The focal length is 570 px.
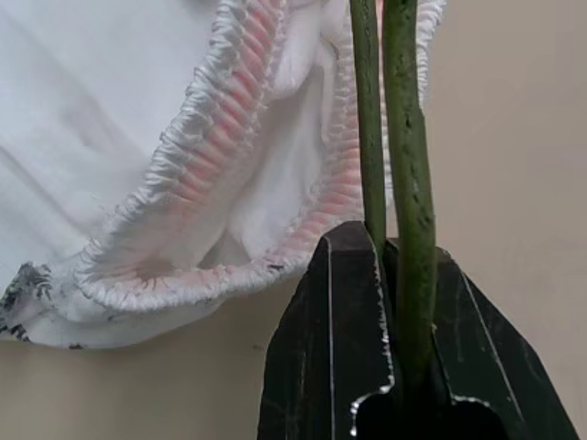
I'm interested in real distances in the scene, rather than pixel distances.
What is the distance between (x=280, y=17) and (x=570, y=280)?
4.94 inches

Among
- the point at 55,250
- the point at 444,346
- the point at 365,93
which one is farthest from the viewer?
the point at 55,250

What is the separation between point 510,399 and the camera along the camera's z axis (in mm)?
57

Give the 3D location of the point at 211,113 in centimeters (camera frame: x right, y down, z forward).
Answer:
(-1.4, -1.8, 9.6)

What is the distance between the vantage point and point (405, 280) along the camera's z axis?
65 mm

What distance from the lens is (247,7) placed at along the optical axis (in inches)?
3.83

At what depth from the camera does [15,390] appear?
0.458 ft

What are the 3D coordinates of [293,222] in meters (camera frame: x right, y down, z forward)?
(0.000, 0.001, 0.123)

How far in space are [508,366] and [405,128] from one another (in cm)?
2.9

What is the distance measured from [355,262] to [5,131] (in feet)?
0.330

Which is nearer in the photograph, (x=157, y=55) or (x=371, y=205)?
(x=371, y=205)

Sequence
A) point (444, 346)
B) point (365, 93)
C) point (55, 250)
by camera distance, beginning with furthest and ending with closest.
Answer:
point (55, 250) → point (365, 93) → point (444, 346)

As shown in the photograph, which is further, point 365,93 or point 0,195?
point 0,195

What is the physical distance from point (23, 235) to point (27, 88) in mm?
48

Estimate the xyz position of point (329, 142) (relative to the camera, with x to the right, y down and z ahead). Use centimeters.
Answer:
(0.8, -1.7, 12.3)

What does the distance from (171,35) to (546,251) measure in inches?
5.18

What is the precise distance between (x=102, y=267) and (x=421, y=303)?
7.0 cm

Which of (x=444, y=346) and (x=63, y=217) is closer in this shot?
(x=444, y=346)

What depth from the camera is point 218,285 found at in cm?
11.2

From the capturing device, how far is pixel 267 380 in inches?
2.46

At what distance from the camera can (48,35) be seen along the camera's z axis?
0.525 feet

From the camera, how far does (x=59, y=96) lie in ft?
0.509

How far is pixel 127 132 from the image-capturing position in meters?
0.160
